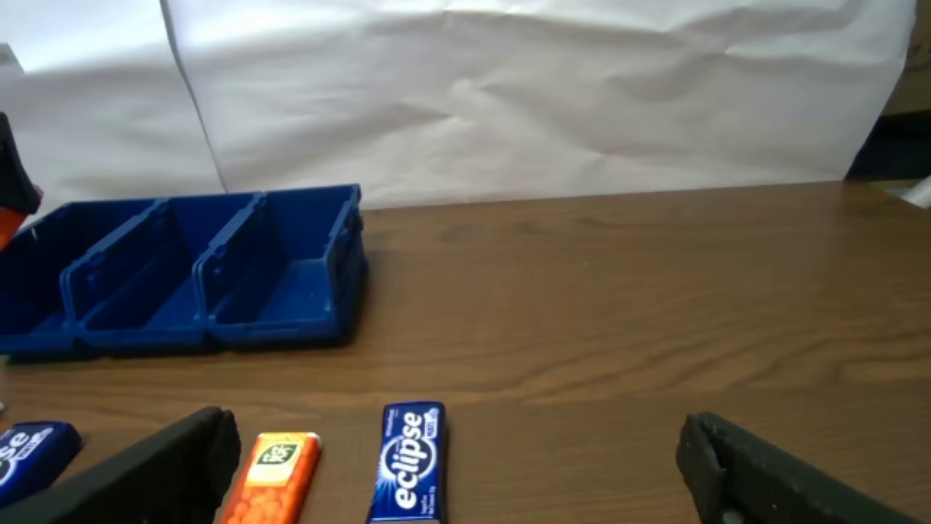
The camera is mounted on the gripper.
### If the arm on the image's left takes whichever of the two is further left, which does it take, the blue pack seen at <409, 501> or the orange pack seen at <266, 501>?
the orange pack

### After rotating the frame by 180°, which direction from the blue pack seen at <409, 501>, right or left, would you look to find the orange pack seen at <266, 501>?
right

